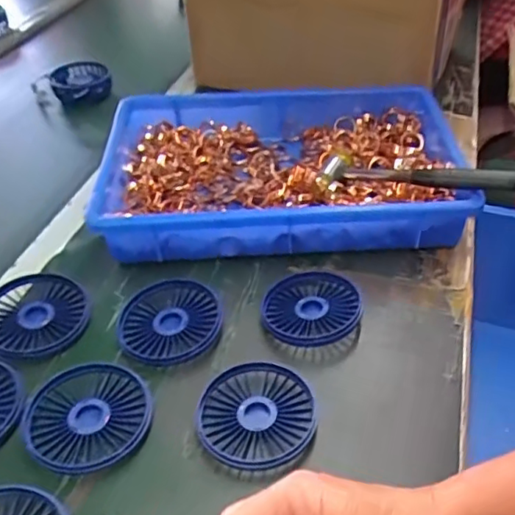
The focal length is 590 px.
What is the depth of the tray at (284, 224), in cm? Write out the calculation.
Opposite edges: (85, 211), (483, 196)
Physical size ≈ 43.3 cm
Size in the image = √((483 − 85)² + (211 − 196)²) = 398 px
Distance from the camera = focal length × physical size ÷ size in the image = 590 × 43.3 ÷ 398 = 64.2 cm
